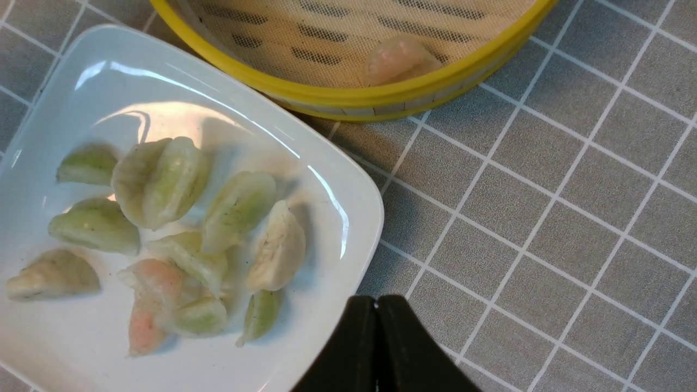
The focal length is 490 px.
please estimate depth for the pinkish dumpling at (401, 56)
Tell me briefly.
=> Around 28.6 centimetres.
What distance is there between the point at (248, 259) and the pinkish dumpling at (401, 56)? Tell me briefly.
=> Straight line: 16.2 centimetres.
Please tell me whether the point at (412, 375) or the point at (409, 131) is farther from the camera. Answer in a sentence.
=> It's the point at (409, 131).
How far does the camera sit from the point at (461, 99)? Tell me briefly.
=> Maybe 32.5 centimetres.
